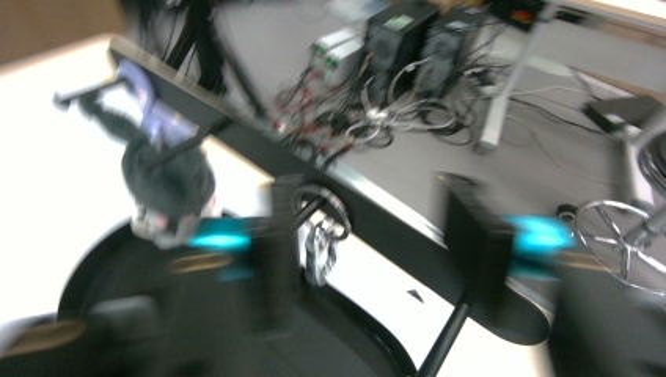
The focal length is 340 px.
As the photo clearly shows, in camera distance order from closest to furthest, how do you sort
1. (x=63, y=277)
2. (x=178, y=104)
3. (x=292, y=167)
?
(x=292, y=167) < (x=178, y=104) < (x=63, y=277)

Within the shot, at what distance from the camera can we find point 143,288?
0.290 meters

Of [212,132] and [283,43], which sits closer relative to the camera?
[212,132]

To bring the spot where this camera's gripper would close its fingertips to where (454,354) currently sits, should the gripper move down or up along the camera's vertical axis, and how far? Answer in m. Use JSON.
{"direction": "down", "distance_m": 0.132}

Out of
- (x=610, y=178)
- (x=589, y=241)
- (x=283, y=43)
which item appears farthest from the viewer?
(x=283, y=43)

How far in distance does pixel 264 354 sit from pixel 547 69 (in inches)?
89.29

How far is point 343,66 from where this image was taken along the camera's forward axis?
60.39 inches

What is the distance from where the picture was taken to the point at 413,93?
63.98 inches

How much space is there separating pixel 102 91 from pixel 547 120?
1.880 m

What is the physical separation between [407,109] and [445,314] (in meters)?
1.373

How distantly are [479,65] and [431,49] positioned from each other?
455mm

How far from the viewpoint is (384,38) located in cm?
134.0

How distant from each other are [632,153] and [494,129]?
0.593 metres

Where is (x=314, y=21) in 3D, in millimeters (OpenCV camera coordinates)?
(-109, -1015, 2073)

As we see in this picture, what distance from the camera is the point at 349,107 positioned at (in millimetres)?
1525

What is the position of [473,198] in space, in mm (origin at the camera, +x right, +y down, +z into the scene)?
(34, 3, 82)

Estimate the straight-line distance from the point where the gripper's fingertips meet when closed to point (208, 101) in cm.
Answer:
9.6

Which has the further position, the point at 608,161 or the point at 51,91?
the point at 608,161

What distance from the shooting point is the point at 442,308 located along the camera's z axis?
30.6 centimetres

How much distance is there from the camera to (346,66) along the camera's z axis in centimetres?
154.8

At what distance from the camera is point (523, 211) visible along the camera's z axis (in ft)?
4.121

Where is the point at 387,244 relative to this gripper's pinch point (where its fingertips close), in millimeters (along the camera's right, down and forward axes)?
(12, 15, 20)

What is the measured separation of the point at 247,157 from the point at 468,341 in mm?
249

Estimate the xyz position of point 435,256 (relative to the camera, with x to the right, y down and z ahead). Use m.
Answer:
(0.032, 0.022, 0.107)

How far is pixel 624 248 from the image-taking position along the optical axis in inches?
44.40

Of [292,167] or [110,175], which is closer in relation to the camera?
[292,167]

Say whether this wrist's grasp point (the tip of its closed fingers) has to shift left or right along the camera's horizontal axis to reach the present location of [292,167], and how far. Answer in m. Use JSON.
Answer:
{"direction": "left", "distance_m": 0.026}
